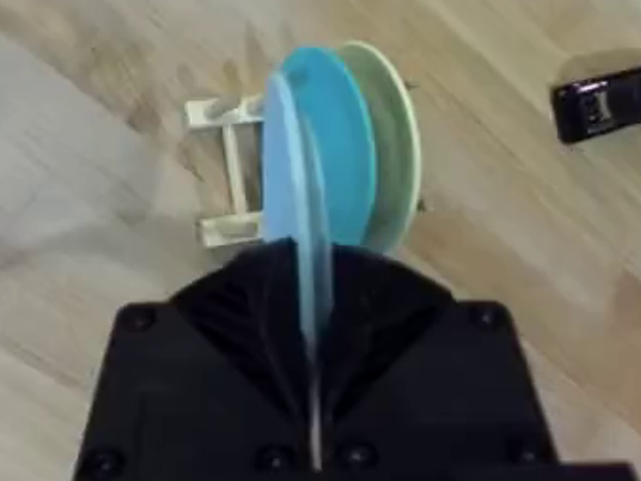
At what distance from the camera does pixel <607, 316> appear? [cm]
It's roughly 51.3 cm from the lens.
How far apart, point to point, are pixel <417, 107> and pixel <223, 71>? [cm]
Somewhere around 12.9 cm.
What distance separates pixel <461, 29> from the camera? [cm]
About 46.1 cm from the camera.
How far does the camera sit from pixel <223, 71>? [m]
0.406 m or so.
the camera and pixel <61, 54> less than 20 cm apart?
No
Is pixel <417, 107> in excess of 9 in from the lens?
Yes
